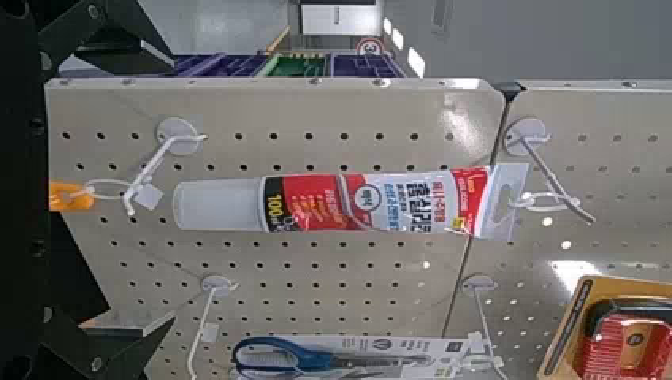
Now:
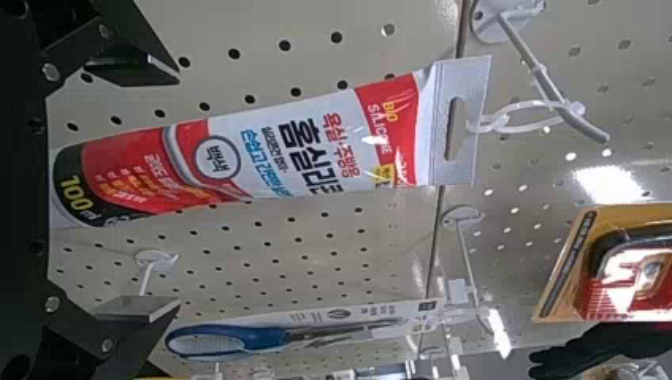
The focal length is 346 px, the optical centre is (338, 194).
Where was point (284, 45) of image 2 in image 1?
[379, 135]
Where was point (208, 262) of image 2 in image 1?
[261, 294]
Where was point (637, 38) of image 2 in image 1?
[611, 166]
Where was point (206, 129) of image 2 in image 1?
[364, 179]
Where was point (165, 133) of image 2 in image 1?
[338, 178]
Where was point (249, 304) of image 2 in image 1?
hidden
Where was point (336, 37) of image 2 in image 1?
[414, 136]
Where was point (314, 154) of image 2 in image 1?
[423, 203]
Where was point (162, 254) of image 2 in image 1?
[226, 280]
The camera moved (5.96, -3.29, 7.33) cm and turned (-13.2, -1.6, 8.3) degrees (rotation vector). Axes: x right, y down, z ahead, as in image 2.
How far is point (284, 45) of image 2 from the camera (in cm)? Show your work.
Same point in image 1: (379, 135)
Lens distortion: small
With the camera's turn undone = (379, 135) rotated by (13.2, 1.6, -8.3) degrees = (376, 41)
Parallax in x = 376 - 284 = 92 px
Pixels from centre = 376 - 338 = 38 px
Depth = (focal length · move right - pixels from centre · move ahead) / parallax = (346 · 5.96 - 38 · 7.33) / 92 = (2062.16 - 278.54) / 92 = 1783.62 / 92 = 19.4 cm
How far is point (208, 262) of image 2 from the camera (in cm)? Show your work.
Same point in image 1: (261, 294)
Lens distortion: small
With the camera's turn undone = (261, 294) rotated by (13.2, 1.6, -8.3) degrees = (283, 220)
Parallax in x = 283 - 208 = 75 px
Pixels from centre = 283 - 338 = -55 px
Depth = (focal length · move right - pixels from centre · move ahead) / parallax = (346 · 5.96 - (-55) · 7.33) / 75 = (2062.16 - (-403.15)) / 75 = 2465.31 / 75 = 32.9 cm
